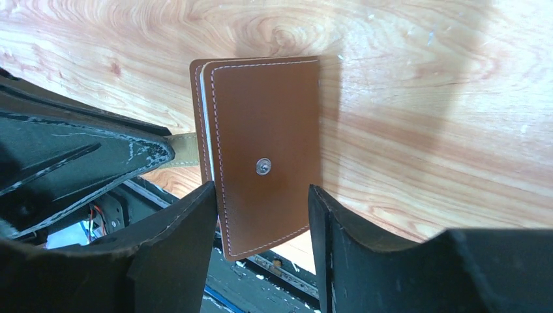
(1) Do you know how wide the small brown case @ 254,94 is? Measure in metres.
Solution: 0.073 metres
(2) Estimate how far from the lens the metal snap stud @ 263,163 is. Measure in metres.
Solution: 0.150 metres
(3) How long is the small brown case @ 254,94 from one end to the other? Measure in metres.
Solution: 0.104 metres
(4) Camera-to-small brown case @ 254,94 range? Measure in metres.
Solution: 0.140 metres
